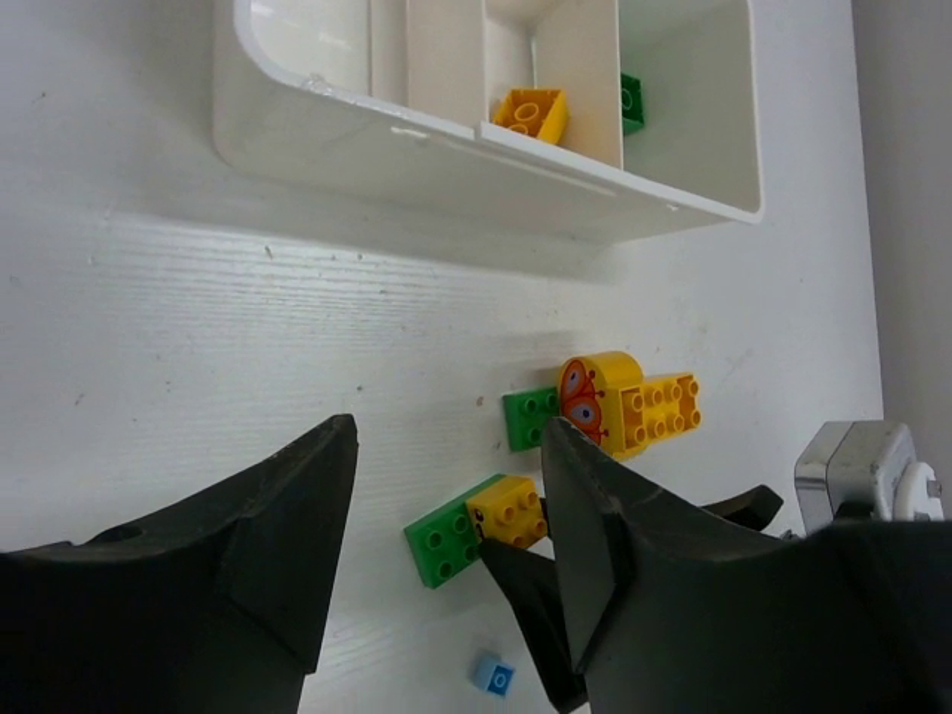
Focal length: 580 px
> Which 3D move takes the yellow lego at (x=533, y=112) to the yellow-orange lego at (x=622, y=409), stated as camera left/right, up/down and forward/back distances? [m] Count right and down and forward as positive.
[+0.039, +0.159, -0.036]
> Down or up: in the picture, where is the yellow lego at (x=533, y=112) compared with the small green square plastic brick at (x=533, y=408)?
up
> In terms of width, is the small green square plastic brick at (x=533, y=408) larger than 0.02 m?
yes
